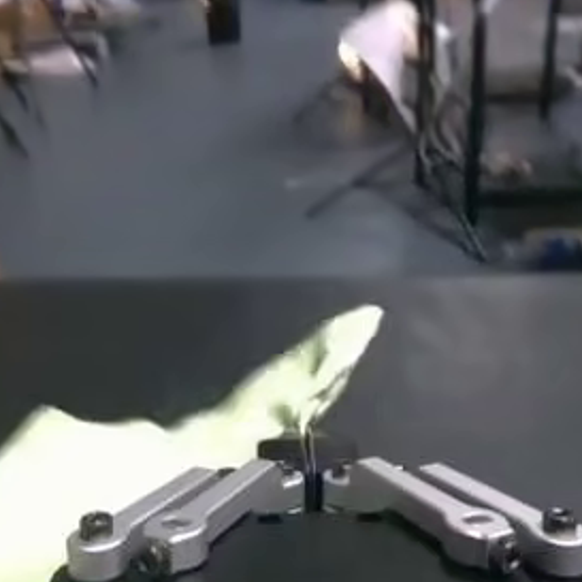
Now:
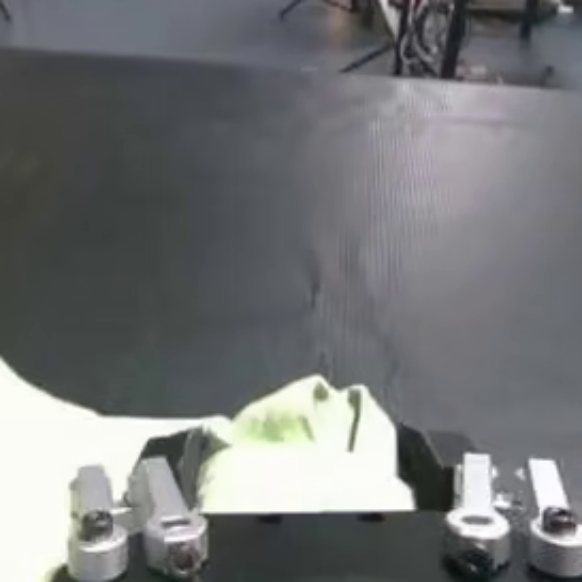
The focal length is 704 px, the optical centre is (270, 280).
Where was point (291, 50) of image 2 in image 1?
[307, 155]
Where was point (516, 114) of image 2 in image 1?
out of view
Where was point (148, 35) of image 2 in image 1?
[163, 156]
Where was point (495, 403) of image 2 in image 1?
out of view
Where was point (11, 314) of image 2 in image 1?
out of view
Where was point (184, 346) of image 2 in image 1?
out of view
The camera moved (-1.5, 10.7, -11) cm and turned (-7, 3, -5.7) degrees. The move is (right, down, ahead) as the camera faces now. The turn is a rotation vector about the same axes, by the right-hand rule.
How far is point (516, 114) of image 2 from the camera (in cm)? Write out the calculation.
Match in image 1: out of view, so can't triangulate
Depth by eye ≈ 45.4 cm
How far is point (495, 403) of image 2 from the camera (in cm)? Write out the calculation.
Match in image 1: out of view, so can't triangulate
Depth by eye ≈ 25.5 cm
